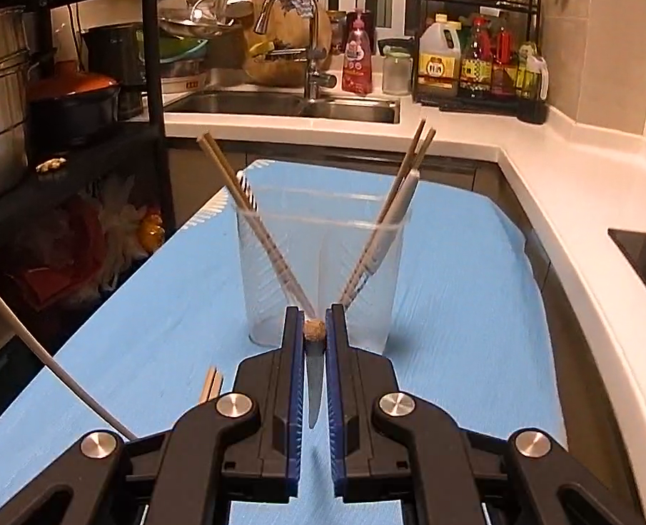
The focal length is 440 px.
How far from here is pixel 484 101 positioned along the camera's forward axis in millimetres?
1208

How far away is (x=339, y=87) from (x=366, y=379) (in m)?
1.43

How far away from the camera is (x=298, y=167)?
84.5 centimetres

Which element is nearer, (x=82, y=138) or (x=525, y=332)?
(x=525, y=332)

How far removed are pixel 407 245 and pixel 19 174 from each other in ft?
2.22

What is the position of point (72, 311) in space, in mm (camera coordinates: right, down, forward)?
(-570, 126, 885)

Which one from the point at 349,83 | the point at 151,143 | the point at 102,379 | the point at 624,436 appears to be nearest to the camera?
the point at 624,436

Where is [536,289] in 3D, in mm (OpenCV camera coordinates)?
(297, 44, 561)

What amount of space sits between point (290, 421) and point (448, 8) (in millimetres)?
1447

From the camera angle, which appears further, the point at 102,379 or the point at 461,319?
the point at 461,319

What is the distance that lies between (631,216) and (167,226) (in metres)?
1.07

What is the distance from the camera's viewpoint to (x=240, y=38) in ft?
4.43

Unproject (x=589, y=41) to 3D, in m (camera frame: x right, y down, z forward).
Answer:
(0.654, -0.510, 0.814)

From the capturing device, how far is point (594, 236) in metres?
0.55

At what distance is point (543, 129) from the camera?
1073 millimetres

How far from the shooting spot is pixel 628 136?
89.9 centimetres

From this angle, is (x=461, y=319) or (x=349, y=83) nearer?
(x=461, y=319)

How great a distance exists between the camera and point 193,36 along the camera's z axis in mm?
1190

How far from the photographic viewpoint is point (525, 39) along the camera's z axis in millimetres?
1143

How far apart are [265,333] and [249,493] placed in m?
0.38

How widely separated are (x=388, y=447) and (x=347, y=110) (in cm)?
132.8

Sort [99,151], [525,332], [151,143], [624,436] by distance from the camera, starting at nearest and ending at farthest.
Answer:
1. [624,436]
2. [525,332]
3. [99,151]
4. [151,143]

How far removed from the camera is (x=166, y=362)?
16.35 inches
